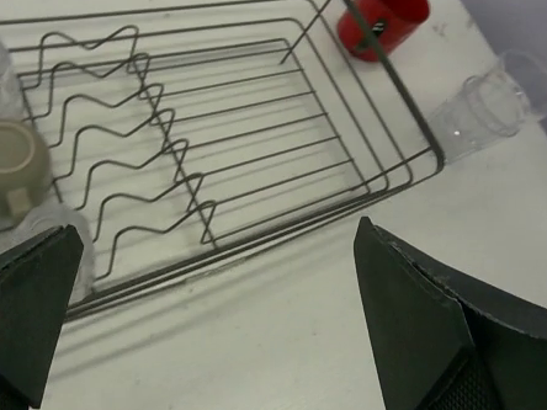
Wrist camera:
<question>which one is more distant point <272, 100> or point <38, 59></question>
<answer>point <272, 100></answer>
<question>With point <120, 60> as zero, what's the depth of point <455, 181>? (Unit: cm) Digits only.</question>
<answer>14.6</answer>
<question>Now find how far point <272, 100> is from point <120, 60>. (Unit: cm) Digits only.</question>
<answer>17.2</answer>
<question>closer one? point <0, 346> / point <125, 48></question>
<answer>point <0, 346></answer>
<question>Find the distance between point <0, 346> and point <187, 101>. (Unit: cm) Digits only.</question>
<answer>42.0</answer>
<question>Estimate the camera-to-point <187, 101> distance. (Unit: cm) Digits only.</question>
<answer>49.5</answer>
